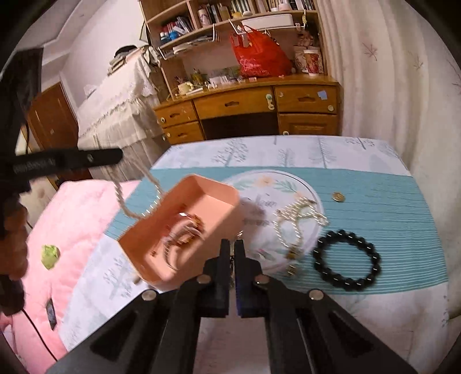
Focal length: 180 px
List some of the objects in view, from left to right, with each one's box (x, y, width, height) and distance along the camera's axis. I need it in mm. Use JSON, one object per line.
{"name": "wooden desk", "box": [153, 74, 188, 70], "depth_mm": 767}
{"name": "red plastic bag", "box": [231, 27, 61, 50], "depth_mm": 740}
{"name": "black bead bracelet", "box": [312, 230, 69, 61], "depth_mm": 154}
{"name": "gold coin", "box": [332, 192, 13, 10], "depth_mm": 242}

